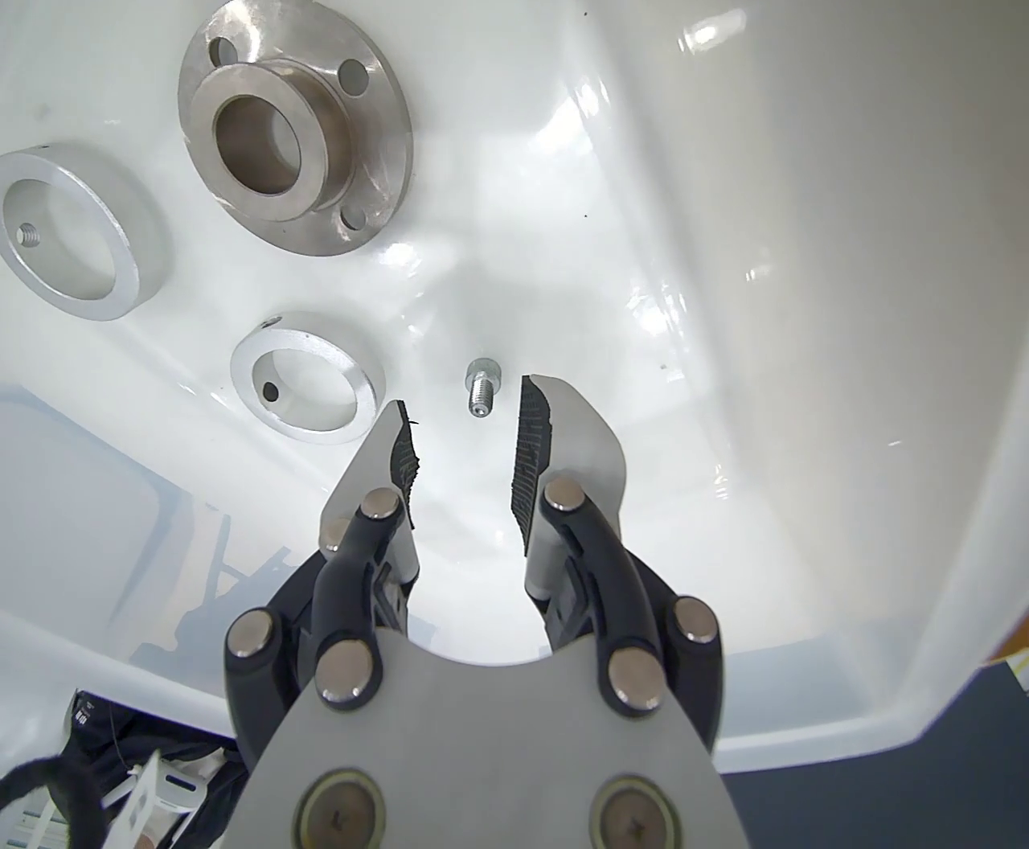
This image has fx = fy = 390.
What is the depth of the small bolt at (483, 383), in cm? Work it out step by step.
Physical size ≈ 2.1 cm
Opposite edges: (483, 358), (483, 417)
Size in the image = 417 - 358 = 59 px
Distance from the camera = focal length · physical size / size in the image = 390 · 2.1 / 59 = 13.9 cm
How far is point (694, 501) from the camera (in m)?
0.185
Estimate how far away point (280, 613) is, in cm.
7.0
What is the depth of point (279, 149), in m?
0.084
